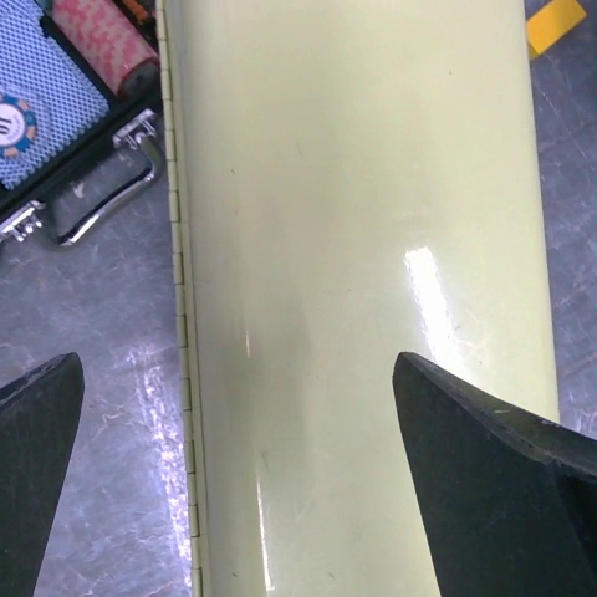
which way to nudge the arm for the black case at <124, 131>, left or right
Reply in plain English.

For the black case at <124, 131>, it's left.

how far sideways is the yellow block at <545, 30> from the tool tip
No need to be exact. Reply in plain English.

Maybe 23 cm to the right.

What's the approach distance from the fingertips to the black case at <124, 131>? No need to be exact. Reply in plain English.

23 cm.

